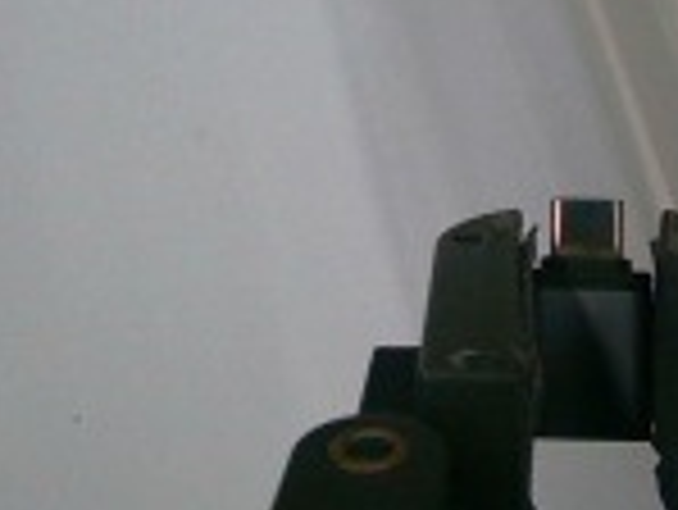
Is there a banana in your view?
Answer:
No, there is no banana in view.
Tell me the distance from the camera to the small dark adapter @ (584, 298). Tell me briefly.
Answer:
Depth: 8.7 cm.
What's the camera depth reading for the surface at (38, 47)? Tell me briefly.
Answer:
Roughly 26.3 cm.
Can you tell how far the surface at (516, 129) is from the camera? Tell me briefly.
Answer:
The surface at (516, 129) sits about 24.9 cm away.
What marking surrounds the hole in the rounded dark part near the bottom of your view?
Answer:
A brassy brown ring
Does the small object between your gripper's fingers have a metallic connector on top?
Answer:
Yes, it does.
